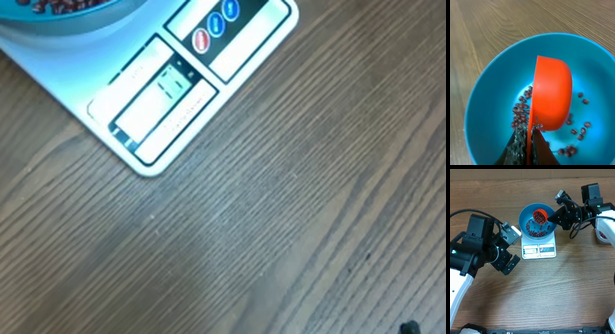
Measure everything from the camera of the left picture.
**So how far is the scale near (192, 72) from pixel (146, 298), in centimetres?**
Approximately 15.0 centimetres

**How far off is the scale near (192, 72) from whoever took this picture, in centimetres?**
Approximately 31.6 centimetres

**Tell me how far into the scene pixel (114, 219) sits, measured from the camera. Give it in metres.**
Approximately 0.315 metres

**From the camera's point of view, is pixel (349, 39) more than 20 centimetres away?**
Yes

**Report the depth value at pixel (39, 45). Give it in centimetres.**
Approximately 30.2 centimetres

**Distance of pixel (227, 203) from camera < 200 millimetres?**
No

